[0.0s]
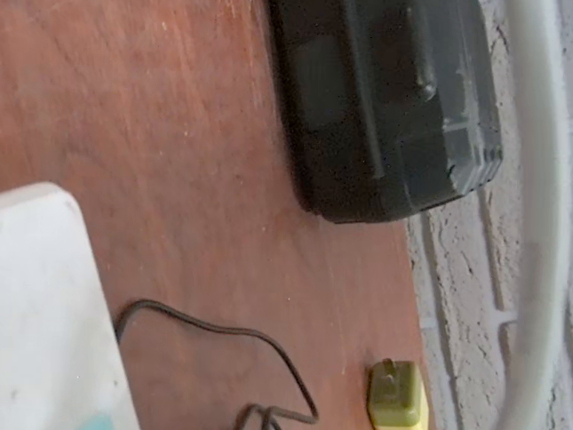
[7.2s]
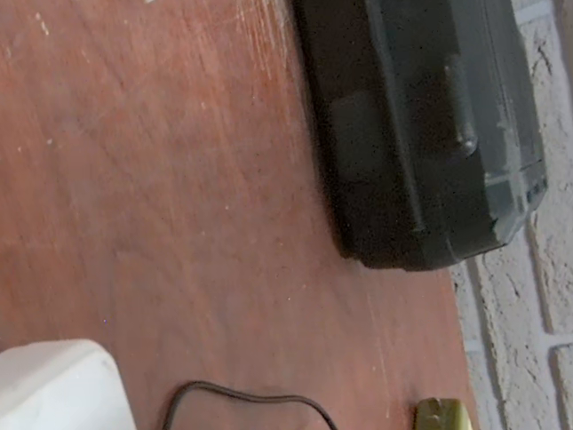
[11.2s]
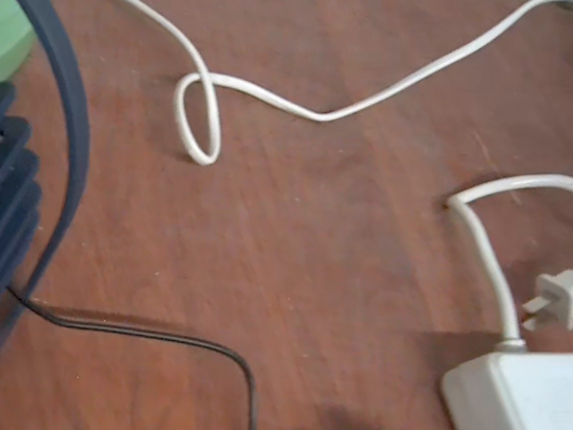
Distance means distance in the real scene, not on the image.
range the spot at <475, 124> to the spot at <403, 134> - 6.6 cm
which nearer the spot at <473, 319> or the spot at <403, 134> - the spot at <473, 319>
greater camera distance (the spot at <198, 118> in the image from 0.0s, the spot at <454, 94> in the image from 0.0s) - the spot at <454, 94> in the image from 0.0s
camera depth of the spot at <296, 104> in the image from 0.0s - 34.3 cm
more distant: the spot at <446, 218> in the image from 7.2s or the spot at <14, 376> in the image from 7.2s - the spot at <446, 218> in the image from 7.2s
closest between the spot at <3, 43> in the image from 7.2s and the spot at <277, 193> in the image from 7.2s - the spot at <3, 43> in the image from 7.2s
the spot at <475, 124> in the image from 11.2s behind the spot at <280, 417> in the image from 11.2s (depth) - 19.9 cm
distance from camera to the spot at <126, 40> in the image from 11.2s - 31.4 cm
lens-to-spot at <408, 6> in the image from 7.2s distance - 33.6 cm
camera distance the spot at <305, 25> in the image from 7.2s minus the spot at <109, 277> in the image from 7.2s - 18.6 cm
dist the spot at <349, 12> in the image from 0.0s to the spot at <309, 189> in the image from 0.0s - 8.3 cm
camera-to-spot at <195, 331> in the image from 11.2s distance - 24.7 cm
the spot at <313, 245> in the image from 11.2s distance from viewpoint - 31.2 cm
